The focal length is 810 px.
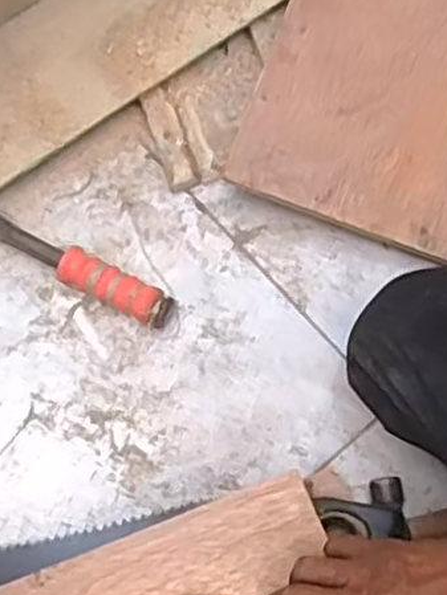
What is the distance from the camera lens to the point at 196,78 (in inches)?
30.58

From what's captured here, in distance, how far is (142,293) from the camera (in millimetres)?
693

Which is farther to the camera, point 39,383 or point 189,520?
point 39,383

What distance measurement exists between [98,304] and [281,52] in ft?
0.891

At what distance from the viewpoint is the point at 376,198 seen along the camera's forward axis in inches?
27.60

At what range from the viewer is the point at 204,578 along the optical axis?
20.95 inches

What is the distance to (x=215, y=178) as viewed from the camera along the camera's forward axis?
74.9 cm

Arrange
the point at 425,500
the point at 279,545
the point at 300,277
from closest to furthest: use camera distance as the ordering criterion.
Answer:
the point at 279,545 → the point at 425,500 → the point at 300,277

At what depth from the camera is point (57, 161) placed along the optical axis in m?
0.759

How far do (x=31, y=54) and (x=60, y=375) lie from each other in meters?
0.278

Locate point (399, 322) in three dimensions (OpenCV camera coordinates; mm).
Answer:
(128, 19, 588)

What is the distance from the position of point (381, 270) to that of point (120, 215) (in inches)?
9.40

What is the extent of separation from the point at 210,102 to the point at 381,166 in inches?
6.87

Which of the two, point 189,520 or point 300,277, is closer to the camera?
point 189,520

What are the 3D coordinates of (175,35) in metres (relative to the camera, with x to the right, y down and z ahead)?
(-0.042, -0.230, 0.744)

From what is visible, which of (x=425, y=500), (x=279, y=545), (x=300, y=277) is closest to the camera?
(x=279, y=545)

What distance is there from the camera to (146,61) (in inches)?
29.15

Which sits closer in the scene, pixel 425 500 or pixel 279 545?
pixel 279 545

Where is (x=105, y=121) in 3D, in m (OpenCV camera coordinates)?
(-0.108, -0.159, 0.760)

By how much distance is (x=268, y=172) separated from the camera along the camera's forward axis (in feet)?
2.301

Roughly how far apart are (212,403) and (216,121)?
0.877 feet

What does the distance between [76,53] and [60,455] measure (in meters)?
0.347

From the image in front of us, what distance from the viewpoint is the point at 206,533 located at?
0.542 metres
